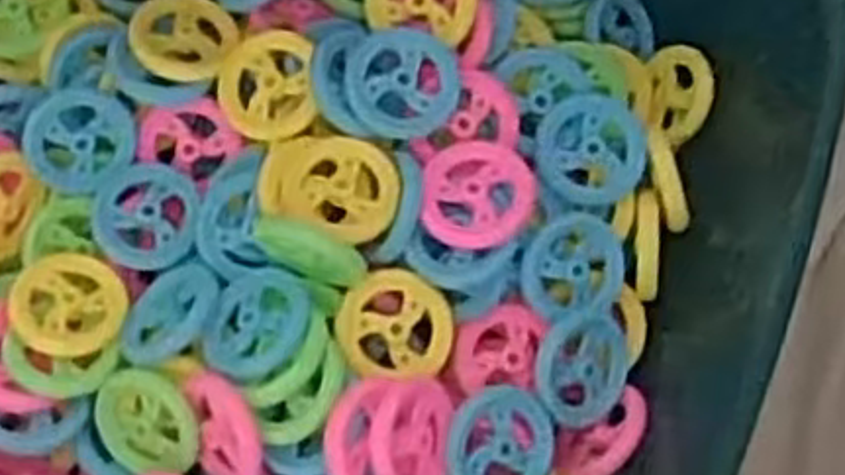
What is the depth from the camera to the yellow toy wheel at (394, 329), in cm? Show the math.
Edge pixels: (334, 323), (454, 324)
True size parallel to the image plane ≈ 3.0 cm
Size in the image = √((454 - 334)² + (324 - 323)²) = 120 px
Focal length ≈ 1280 px
Distance = focal length · true size / size in the image = 1280 · 3.0 / 120 = 32.0 cm
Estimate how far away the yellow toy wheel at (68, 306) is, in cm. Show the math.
Edge pixels: (6, 306), (129, 306)
True size parallel to the image plane ≈ 3.2 cm
Size in the image = 129 - 6 = 123 px
Distance = focal length · true size / size in the image = 1280 · 3.2 / 123 = 33.3 cm
